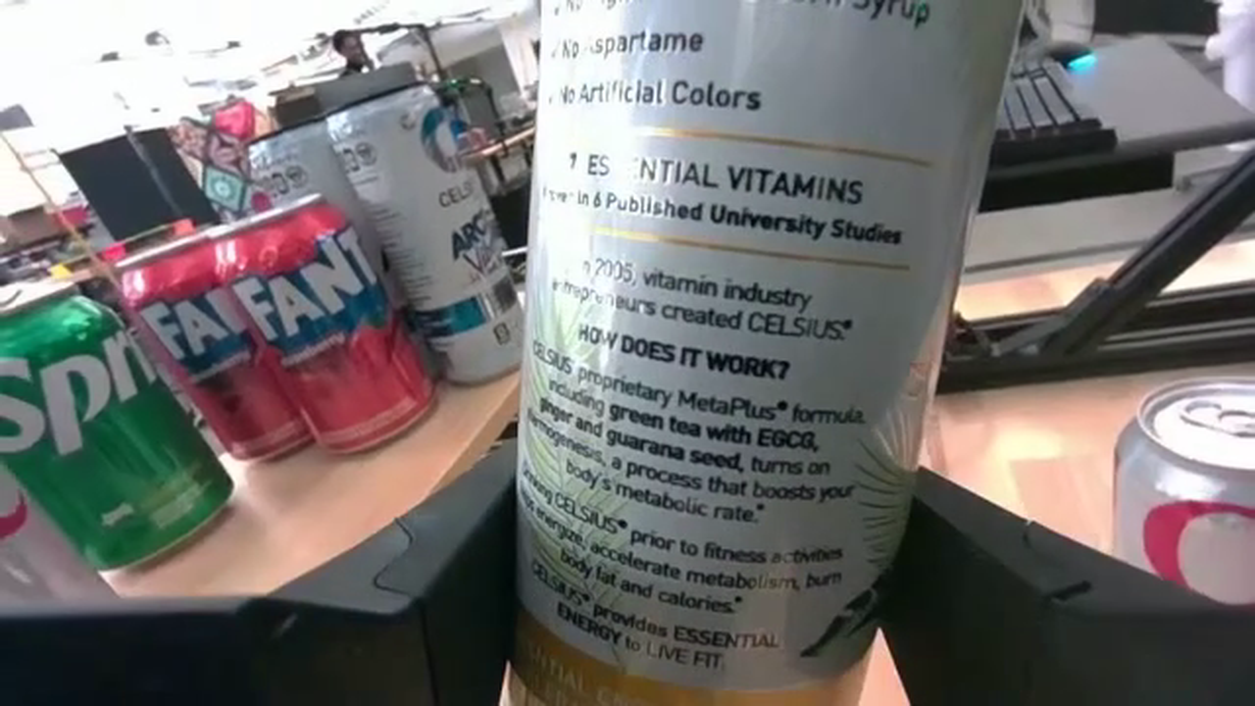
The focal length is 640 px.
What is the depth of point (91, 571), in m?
0.21
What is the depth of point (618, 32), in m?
0.06
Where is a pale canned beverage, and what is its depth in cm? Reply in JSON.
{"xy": [1187, 442], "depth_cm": 20.3}
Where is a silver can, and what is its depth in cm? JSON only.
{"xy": [46, 571], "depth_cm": 19.1}
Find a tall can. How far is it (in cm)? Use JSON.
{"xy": [755, 193], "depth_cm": 6.0}
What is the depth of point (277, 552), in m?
0.26
